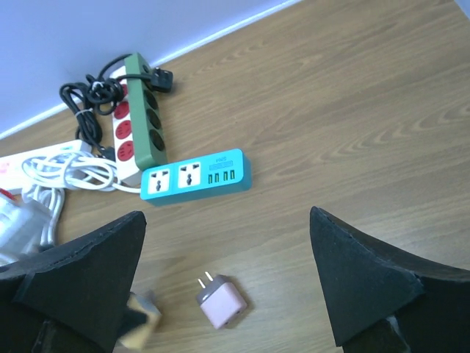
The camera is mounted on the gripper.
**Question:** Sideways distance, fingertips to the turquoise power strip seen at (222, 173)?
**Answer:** Maybe 0.4 inches left.

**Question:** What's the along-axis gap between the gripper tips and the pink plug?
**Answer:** That'd be 0.8 inches.

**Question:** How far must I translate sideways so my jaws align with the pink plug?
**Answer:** Around 0.4 inches left.

